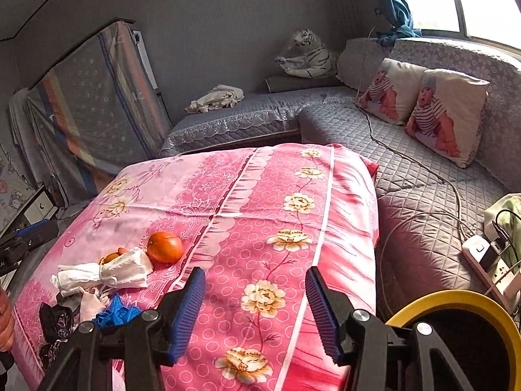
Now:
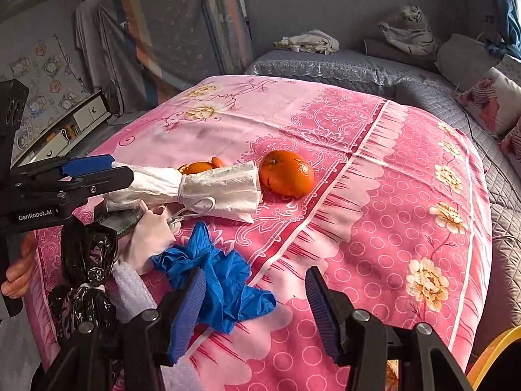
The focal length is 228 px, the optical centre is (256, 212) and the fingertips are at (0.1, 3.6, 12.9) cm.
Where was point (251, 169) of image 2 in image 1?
[134, 254]
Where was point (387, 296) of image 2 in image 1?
[229, 314]
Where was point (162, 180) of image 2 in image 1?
[88, 272]
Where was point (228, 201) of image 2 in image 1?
[128, 277]
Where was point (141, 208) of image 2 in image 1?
[81, 291]
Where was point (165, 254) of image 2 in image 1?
[98, 315]
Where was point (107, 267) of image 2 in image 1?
[68, 328]
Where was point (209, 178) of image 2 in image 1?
[112, 265]
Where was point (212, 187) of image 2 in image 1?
[115, 270]
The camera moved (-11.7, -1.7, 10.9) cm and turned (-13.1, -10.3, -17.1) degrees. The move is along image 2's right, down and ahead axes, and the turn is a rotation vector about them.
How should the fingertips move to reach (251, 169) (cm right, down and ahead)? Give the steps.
Match in image 1: (134, 254)
Lens distortion: too large to triangulate
Depth by eye ≈ 21.3 cm
Right of the camera = (x − centre x) × depth ÷ focal length = (251 − 256) × 21.3 ÷ 228 = -0.5 cm
Down from the camera = (y − centre y) × depth ÷ focal length = (169 − 212) × 21.3 ÷ 228 = -4.0 cm
Offset = (right, down, depth) − fingertips = (-0.5, -4.0, 21.3) − (0.1, 3.6, 12.9) = (-0.6, -7.6, 8.4) cm
Between the fingers? no
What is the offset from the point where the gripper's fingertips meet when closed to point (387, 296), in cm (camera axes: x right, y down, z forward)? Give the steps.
Match in image 1: (229, 314)
Lens distortion: too large to triangulate
Depth by eye ≈ 15.3 cm
Right of the camera ≈ 10.7 cm
Down from the camera ≈ 6.8 cm
Offset = (right, down, depth) − fingertips = (10.7, 6.8, 15.3) − (0.1, 3.6, 12.9) = (10.6, 3.2, 2.4) cm
Between the fingers? no
